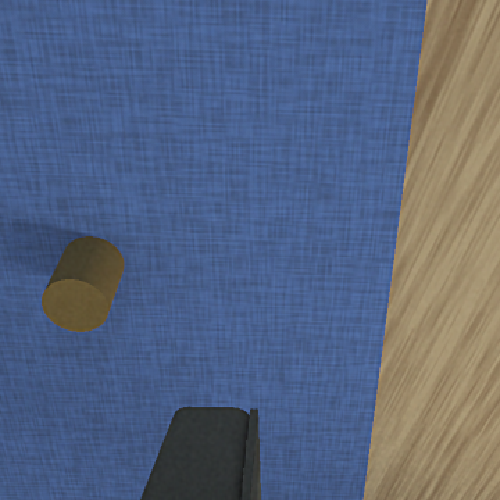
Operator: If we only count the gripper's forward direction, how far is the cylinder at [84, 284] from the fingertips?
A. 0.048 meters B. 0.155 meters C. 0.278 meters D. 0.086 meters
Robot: B
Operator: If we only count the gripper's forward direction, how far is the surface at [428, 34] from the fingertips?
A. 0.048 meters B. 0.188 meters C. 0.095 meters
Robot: B
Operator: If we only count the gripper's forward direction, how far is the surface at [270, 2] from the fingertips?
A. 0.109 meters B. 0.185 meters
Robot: B
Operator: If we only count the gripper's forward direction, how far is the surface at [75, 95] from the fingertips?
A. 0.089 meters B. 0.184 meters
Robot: B
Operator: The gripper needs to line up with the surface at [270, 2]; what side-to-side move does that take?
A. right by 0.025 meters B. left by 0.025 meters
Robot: B
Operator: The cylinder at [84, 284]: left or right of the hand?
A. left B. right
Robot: A
